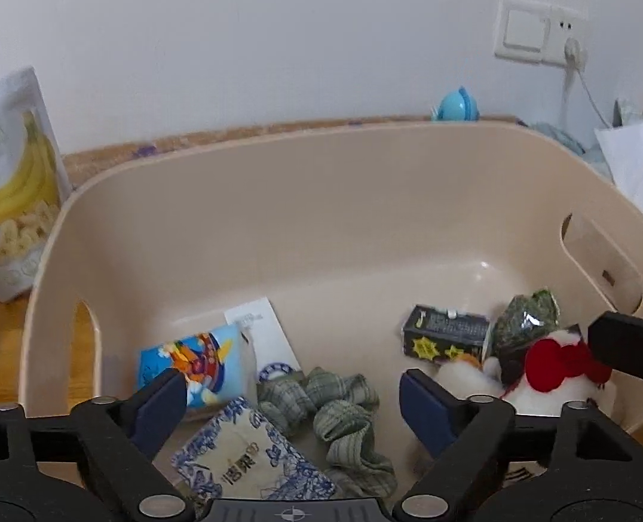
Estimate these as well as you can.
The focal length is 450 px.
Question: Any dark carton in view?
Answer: Yes

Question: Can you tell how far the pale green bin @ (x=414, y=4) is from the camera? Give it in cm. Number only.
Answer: Not found

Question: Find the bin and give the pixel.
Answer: (x=355, y=190)

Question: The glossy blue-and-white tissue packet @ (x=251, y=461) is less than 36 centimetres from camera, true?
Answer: Yes

